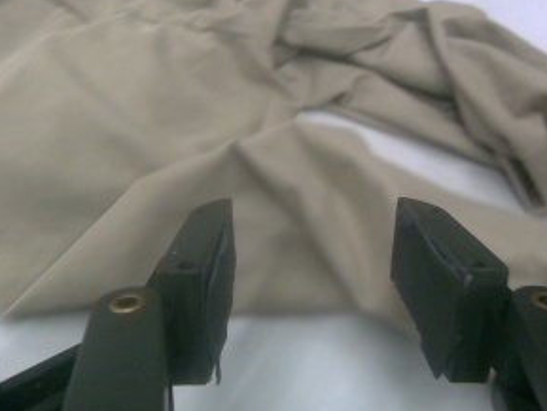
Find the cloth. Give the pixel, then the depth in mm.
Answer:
(110,122), 168 mm

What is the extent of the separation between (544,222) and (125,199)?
0.171m

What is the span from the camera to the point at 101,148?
0.158 meters

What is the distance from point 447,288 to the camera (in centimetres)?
7.2

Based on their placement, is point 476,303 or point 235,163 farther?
point 235,163

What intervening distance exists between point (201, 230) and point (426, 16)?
0.199m

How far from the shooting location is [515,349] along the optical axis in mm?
63

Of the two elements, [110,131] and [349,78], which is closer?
[110,131]

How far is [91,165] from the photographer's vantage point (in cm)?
15.0

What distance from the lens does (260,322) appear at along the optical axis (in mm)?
136

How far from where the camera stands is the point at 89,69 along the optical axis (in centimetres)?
19.2

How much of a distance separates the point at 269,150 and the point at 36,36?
0.140 metres

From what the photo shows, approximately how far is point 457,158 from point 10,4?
242 millimetres

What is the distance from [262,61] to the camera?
0.673 ft

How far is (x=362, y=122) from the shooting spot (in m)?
0.200

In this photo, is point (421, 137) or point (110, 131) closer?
point (110, 131)

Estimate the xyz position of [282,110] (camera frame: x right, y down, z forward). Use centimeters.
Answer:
(0.4, -4.3, 18.9)

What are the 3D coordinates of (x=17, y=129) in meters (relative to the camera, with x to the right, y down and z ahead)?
(-0.099, -0.029, 0.159)
